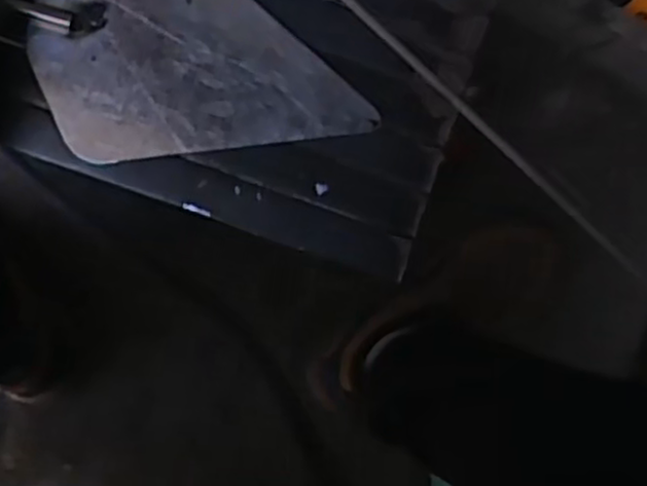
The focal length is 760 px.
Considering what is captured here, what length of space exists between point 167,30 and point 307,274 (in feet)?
1.348

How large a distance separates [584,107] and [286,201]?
1.708 ft

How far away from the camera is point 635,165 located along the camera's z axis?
0.821 m

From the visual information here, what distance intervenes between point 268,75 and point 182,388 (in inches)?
18.32

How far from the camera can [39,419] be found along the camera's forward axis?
2.510ft

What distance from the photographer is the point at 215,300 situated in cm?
75.8

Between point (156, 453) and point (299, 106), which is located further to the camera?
point (156, 453)

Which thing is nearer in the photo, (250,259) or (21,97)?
(21,97)

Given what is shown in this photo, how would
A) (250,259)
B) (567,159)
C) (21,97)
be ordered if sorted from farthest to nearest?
(567,159) > (250,259) > (21,97)

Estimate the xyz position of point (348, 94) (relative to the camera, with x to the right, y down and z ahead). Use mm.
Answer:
(13, -77, 389)

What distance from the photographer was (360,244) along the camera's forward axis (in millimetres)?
395

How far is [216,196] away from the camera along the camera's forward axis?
0.390m

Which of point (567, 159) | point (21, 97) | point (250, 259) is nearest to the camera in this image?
point (21, 97)

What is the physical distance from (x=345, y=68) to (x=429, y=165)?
0.224 ft

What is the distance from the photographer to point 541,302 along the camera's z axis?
765 millimetres

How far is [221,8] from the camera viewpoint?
383 mm

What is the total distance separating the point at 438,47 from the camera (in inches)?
15.72

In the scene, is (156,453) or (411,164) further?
(156,453)

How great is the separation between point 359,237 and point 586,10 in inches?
18.42

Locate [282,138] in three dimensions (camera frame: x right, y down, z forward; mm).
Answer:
(-21, -54, 392)

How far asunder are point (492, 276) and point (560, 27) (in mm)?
259

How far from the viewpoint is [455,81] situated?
402 millimetres

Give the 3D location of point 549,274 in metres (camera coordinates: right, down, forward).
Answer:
(0.225, 0.031, 0.762)
